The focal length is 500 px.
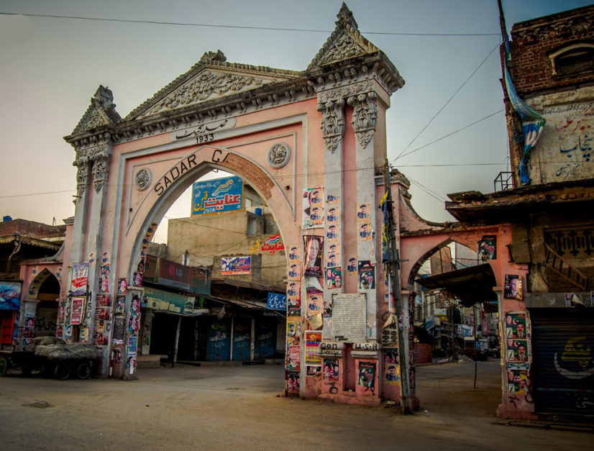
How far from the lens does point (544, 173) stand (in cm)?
1105

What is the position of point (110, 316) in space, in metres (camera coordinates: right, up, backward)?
(-5.59, -2.73, -15.11)

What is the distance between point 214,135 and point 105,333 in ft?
22.1

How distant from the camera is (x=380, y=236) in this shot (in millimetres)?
11391

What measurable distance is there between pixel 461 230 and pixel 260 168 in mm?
5593

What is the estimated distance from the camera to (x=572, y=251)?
9.45m

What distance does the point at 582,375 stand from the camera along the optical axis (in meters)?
9.03

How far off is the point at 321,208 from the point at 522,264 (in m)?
4.58

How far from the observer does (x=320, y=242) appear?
11.8 meters

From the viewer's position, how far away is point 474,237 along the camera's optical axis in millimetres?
10359

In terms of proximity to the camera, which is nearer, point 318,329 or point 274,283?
point 318,329

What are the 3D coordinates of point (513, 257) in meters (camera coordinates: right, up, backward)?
(4.20, -0.61, -9.78)

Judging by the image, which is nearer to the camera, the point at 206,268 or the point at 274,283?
the point at 206,268

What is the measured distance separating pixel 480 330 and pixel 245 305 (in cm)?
2942

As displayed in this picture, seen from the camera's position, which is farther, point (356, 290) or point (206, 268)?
point (206, 268)

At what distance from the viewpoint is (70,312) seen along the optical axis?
15.8 metres

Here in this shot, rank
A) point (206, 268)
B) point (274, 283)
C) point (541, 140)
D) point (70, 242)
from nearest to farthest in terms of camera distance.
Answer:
1. point (541, 140)
2. point (70, 242)
3. point (206, 268)
4. point (274, 283)

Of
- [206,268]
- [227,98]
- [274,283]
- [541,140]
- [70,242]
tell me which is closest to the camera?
[541,140]

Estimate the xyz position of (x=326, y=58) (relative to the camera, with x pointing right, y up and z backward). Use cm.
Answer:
(74, 416, -1258)

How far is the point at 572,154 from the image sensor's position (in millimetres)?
10852

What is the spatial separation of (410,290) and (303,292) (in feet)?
8.11

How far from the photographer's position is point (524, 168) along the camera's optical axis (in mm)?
11234

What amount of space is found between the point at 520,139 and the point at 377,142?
10.5ft
